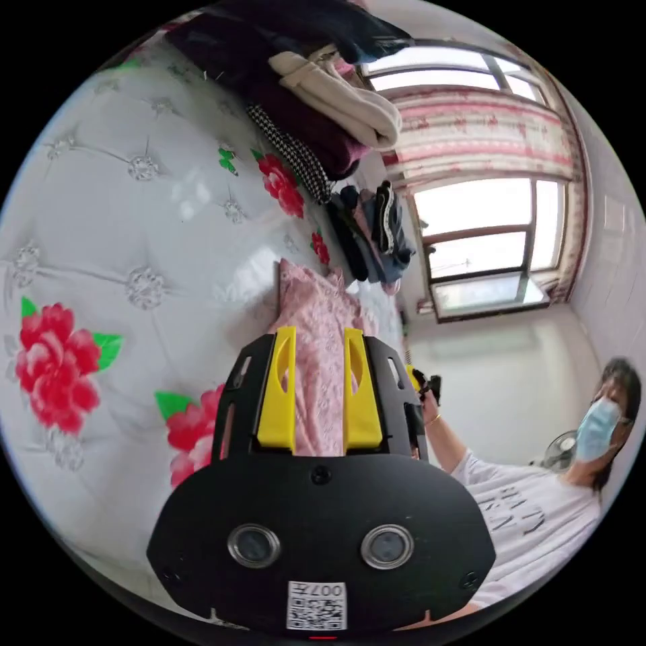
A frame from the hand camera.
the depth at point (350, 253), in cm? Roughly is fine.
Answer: Close to 56 cm.
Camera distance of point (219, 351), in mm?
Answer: 167 mm from the camera.
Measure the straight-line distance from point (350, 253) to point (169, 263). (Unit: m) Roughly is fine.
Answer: The distance is about 0.51 m.
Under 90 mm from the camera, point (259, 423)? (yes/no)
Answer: yes
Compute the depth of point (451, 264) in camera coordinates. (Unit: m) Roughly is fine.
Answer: Roughly 1.93 m from the viewpoint.
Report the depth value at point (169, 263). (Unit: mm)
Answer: 127 mm.
